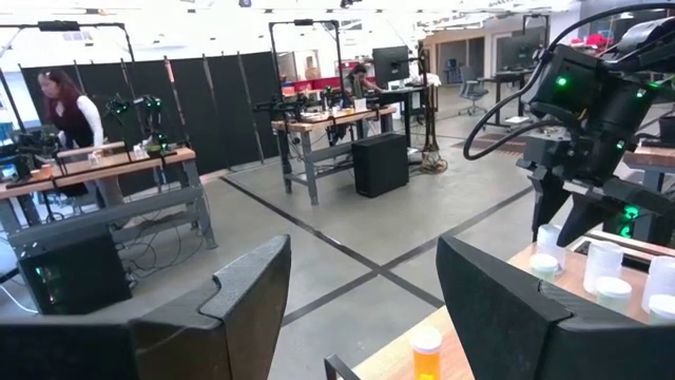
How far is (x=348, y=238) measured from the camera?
2.857 metres

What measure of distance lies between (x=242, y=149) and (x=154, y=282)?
2.892 m

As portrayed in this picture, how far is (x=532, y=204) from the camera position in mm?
3056

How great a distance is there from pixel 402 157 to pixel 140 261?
268.5 cm

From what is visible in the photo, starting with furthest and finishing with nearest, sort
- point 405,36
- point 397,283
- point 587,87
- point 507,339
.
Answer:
point 405,36 → point 397,283 → point 587,87 → point 507,339

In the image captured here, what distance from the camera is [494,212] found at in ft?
9.809

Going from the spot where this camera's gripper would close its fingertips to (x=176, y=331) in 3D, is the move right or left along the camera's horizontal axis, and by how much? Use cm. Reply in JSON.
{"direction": "left", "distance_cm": 3.0}

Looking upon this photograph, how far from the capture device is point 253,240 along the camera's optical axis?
2.983 meters

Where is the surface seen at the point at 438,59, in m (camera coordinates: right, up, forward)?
(1.506, 2.033, 5.197)

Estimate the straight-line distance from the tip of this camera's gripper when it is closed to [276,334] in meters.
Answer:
0.038

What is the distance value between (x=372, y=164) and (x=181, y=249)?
77.30 inches

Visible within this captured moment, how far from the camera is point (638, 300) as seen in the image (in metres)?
0.392

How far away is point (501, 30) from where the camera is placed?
16.194 feet

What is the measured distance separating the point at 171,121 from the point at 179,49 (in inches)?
38.10

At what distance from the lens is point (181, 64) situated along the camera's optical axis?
445.9 cm

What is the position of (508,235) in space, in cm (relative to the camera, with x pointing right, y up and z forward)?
(129.0, -32.8, 259.1)

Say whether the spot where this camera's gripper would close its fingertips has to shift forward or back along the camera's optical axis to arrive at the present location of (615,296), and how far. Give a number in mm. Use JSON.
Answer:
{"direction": "forward", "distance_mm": 211}

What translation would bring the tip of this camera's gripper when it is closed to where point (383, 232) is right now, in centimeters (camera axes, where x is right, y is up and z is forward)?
(35.7, -31.6, 276.7)

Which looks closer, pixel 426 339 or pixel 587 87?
pixel 426 339

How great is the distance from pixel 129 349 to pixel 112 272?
2792 mm

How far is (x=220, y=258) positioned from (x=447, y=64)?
4.378m

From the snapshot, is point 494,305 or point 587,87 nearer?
point 494,305

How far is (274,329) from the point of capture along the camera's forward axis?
0.282ft

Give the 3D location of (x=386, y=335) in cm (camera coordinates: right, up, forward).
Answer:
(24.5, -74.2, 177.7)

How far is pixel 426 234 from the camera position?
9.043 ft

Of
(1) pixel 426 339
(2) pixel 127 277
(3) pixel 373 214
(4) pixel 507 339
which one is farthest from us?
(3) pixel 373 214

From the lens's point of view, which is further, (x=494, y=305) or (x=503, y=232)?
(x=503, y=232)
